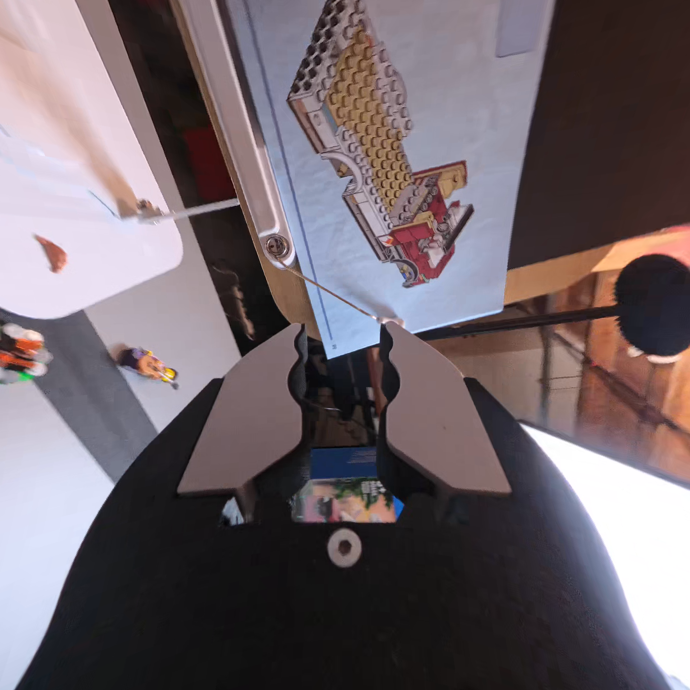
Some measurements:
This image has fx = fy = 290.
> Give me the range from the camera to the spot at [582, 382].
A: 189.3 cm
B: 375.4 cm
B
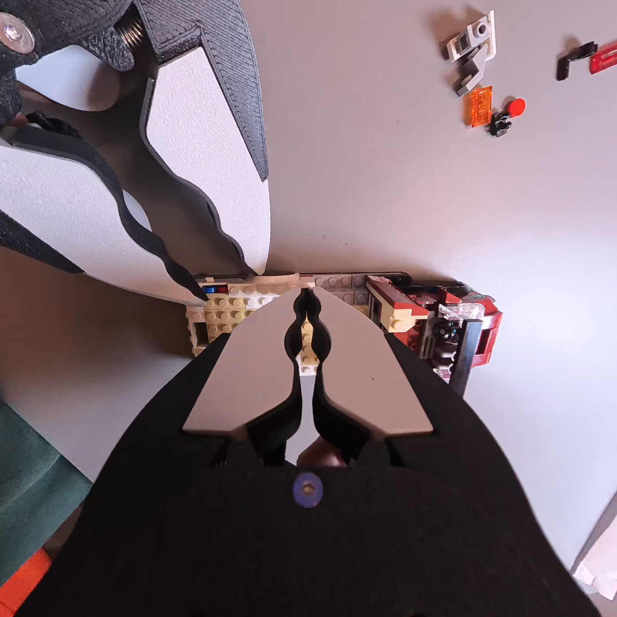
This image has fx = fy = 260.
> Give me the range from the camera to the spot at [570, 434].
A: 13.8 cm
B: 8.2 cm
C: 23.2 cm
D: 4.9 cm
C
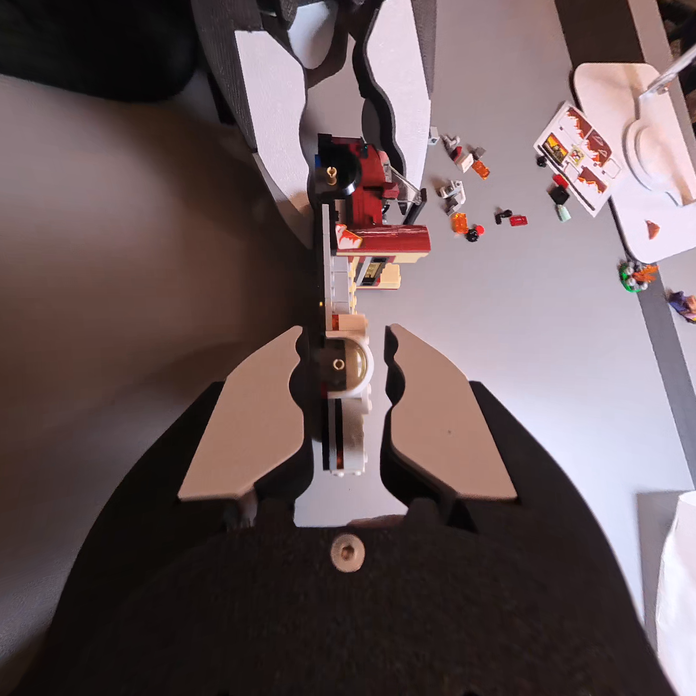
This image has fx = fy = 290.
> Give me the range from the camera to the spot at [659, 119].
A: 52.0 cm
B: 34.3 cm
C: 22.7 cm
B
